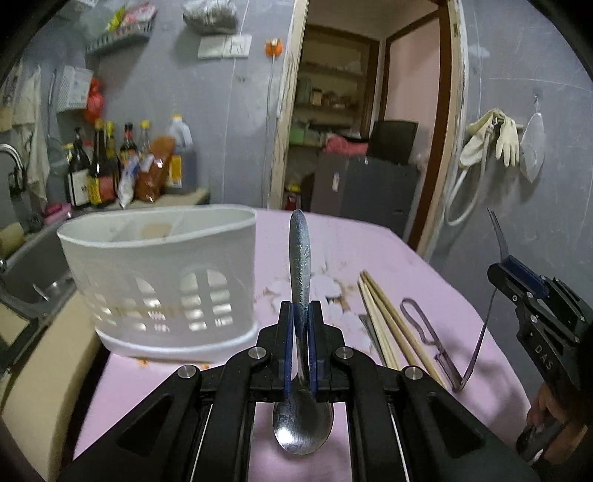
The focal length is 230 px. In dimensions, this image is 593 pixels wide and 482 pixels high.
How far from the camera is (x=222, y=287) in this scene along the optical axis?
0.530ft

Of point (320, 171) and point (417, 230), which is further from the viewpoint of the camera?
point (320, 171)

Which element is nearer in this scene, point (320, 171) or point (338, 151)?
point (320, 171)

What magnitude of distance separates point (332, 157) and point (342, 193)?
27.1 cm

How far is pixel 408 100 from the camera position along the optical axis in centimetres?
120.7

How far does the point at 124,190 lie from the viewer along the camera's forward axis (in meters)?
0.490

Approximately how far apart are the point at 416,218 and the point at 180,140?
3.471 ft

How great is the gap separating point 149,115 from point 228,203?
1.470 ft

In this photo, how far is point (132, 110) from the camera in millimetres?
526

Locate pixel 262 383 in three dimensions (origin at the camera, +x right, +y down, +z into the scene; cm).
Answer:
(-1.2, 4.5, 6.7)

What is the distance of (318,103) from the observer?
1698 millimetres

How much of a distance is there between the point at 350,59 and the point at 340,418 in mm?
2416

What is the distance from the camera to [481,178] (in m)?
0.658

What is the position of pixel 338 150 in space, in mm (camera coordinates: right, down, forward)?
(318, -788, 1666)

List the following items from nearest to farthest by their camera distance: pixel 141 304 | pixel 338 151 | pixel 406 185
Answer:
pixel 141 304 → pixel 406 185 → pixel 338 151

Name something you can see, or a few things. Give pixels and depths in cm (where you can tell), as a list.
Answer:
- pink flowered tablecloth [371, 245]: 45.9 cm
- sink [33, 274]
- white slotted utensil holder [163, 282]: 13.8 cm
- steel spoon [301, 260]: 12.8 cm

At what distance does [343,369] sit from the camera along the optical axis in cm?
7.3

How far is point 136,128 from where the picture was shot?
0.551m
